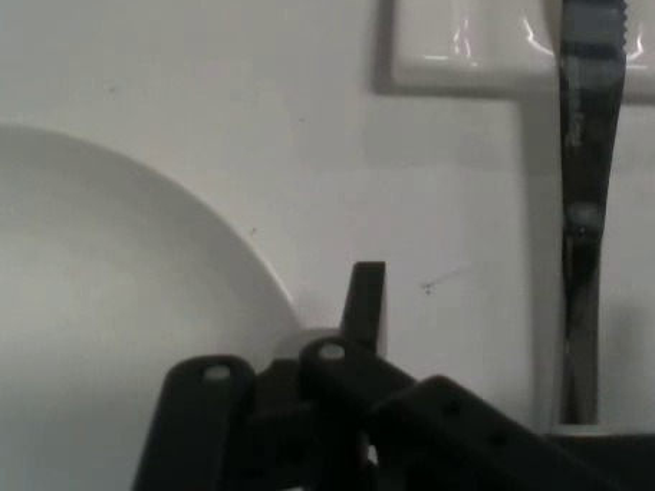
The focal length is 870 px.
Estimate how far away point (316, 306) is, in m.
0.235
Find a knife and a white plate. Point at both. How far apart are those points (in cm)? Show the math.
Knife: at (593, 17), depth ~ 22.6 cm
White plate: at (99, 276), depth ~ 22.6 cm
Offset across the image ~ 14.4 cm
Depth offset = 22.6 - 22.6 = 0.0 cm
Distance = sqrt(offset across the image**2 + depth offset**2) = sqrt(14.4**2 + 0.0**2) = 14.4 cm
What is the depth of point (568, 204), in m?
0.232
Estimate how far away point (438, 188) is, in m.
0.241
